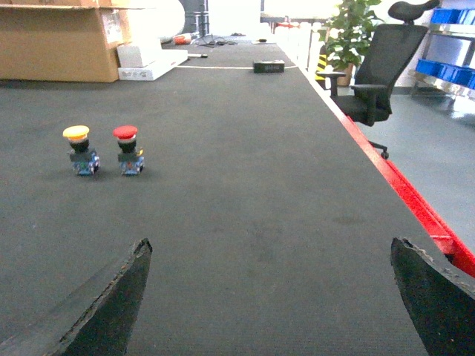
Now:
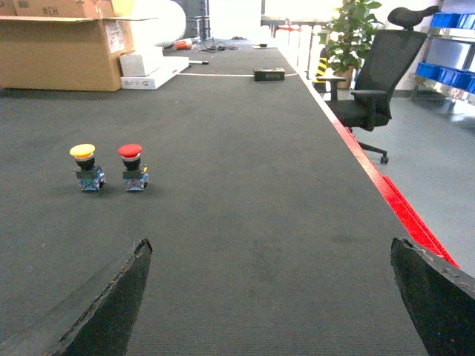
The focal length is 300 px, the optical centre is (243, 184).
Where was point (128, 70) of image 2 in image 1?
[126, 60]
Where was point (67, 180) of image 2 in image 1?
[60, 164]
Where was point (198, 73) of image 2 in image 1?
[197, 66]
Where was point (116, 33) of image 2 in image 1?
[113, 22]
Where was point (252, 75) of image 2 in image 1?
[252, 67]
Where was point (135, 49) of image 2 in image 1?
[132, 40]
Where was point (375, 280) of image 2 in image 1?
[380, 260]
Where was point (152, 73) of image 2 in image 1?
[150, 64]
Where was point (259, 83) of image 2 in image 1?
[258, 75]
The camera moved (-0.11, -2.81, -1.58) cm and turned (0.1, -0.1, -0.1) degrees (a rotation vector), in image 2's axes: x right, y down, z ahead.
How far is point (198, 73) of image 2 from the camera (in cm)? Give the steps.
In image 1: (197, 66)
Lens distortion: small
Without the rotation = (197, 66) rotated by (-0.1, 0.1, 0.1) degrees = (198, 67)
Disparity in y = 67 - 73 = -6 px, too small to triangulate
Depth by eye: about 144.5 cm
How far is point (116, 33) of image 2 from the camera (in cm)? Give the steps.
In image 1: (113, 22)
Lens distortion: small
Without the rotation = (113, 22) rotated by (-0.1, 0.1, 0.1) degrees = (114, 23)
Disparity in y = 23 - 33 = -10 px
Pixels from centre = 23 - 184 = -161 px
Depth = (focal length * move down - pixels from centre * move ahead) / disparity = (300 * (-2.81) - (-161) * (-1.58)) / (-10) = (-843 - 254.38) / (-10) = -1097.38 / (-10) = 109.7 cm
